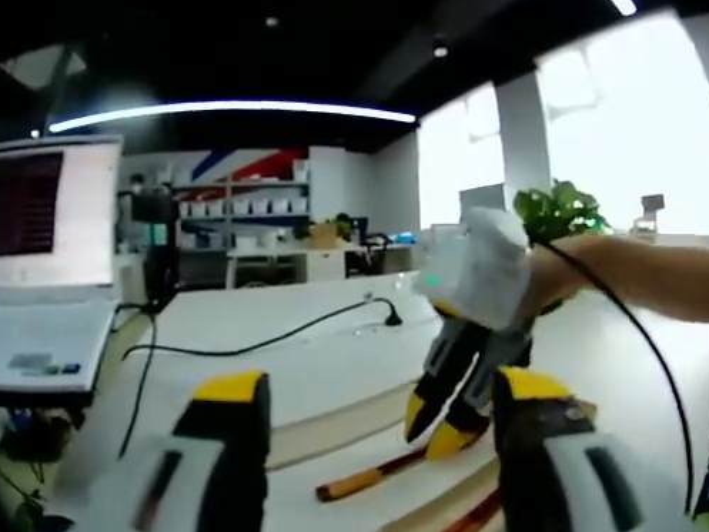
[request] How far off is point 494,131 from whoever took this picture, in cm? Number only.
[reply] 293
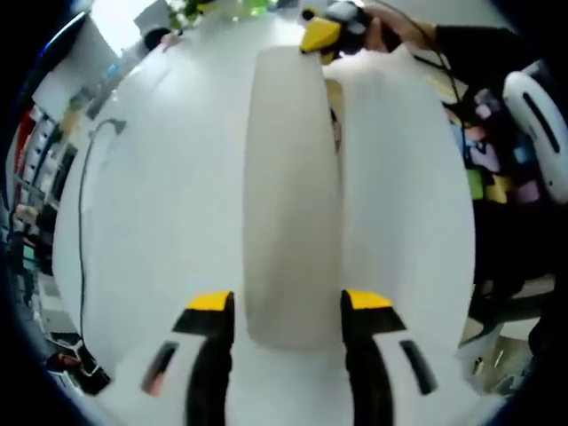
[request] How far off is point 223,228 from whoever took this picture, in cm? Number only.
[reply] 15
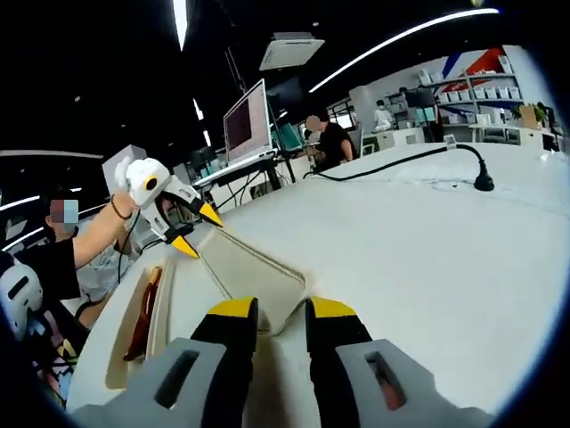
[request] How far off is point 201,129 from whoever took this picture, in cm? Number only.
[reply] 460
